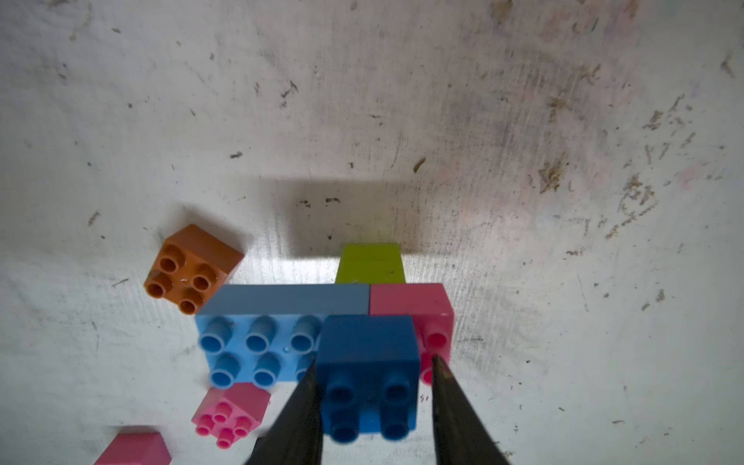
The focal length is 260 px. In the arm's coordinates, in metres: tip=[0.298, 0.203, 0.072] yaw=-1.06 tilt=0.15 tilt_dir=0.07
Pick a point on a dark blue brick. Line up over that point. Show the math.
Dark blue brick: pixel (367, 370)
Going straight down, the gripper lands at: (380, 375)
Offset right in the image ≈ -0.005 m
Offset up in the image ≈ 0.017 m
Image right, in the arm's axes = (cos(yaw), sin(yaw)) = (cos(-1.06), sin(-1.06)) = (0.489, -0.872)
Image up, in the arm's axes = (-sin(yaw), cos(yaw)) = (0.872, 0.489)
Move = offset right × image right + offset up × image up = -0.005 × (0.489, -0.872) + 0.017 × (0.872, 0.489) = (0.012, 0.013) m
New position = tip + move = (0.298, 0.203) + (0.012, 0.013) = (0.310, 0.216) m
Length of the move = √(0.012² + 0.013²) = 0.018 m
Lined up before moving (within 0.02 m)? 0.018 < 0.02, so yes
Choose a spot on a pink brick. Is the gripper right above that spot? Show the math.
Pink brick: pixel (410, 300)
Going straight down, the gripper lands at: (380, 375)
Offset right in the image ≈ 0.011 m
Offset up in the image ≈ 0.022 m
Image right, in the arm's axes = (cos(yaw), sin(yaw)) = (cos(-1.06), sin(-1.06)) = (0.489, -0.872)
Image up, in the arm's axes = (-sin(yaw), cos(yaw)) = (0.872, 0.489)
Move = offset right × image right + offset up × image up = 0.011 × (0.489, -0.872) + 0.022 × (0.872, 0.489) = (0.025, 0.001) m
New position = tip + move = (0.298, 0.203) + (0.025, 0.001) = (0.323, 0.204) m
Length of the move = √(0.025² + 0.001²) = 0.025 m
Lined up (within 0.02 m)? 0.025 ≥ 0.02, so no
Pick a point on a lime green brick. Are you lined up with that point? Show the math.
Lime green brick: pixel (370, 264)
Going straight down, the gripper lands at: (380, 375)
Offset right in the image ≈ -0.002 m
Offset up in the image ≈ 0.021 m
Image right, in the arm's axes = (cos(yaw), sin(yaw)) = (cos(-1.06), sin(-1.06)) = (0.489, -0.872)
Image up, in the arm's axes = (-sin(yaw), cos(yaw)) = (0.872, 0.489)
Move = offset right × image right + offset up × image up = -0.002 × (0.489, -0.872) + 0.021 × (0.872, 0.489) = (0.017, 0.012) m
New position = tip + move = (0.298, 0.203) + (0.017, 0.012) = (0.315, 0.215) m
Length of the move = √(0.017² + 0.012²) = 0.021 m
Lined up (within 0.02 m)? 0.021 ≥ 0.02, so no
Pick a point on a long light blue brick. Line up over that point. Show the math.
Long light blue brick: pixel (257, 346)
Going straight down, the gripper lands at: (380, 375)
Offset right in the image ≈ -0.045 m
Offset up in the image ≈ 0.009 m
Image right, in the arm's axes = (cos(yaw), sin(yaw)) = (cos(-1.06), sin(-1.06)) = (0.489, -0.872)
Image up, in the arm's axes = (-sin(yaw), cos(yaw)) = (0.872, 0.489)
Move = offset right × image right + offset up × image up = -0.045 × (0.489, -0.872) + 0.009 × (0.872, 0.489) = (-0.014, 0.044) m
New position = tip + move = (0.298, 0.203) + (-0.014, 0.044) = (0.284, 0.247) m
Length of the move = √((-0.014)² + 0.044²) = 0.046 m
Lined up before moving (within 0.02 m)? 0.046 ≥ 0.02, so no
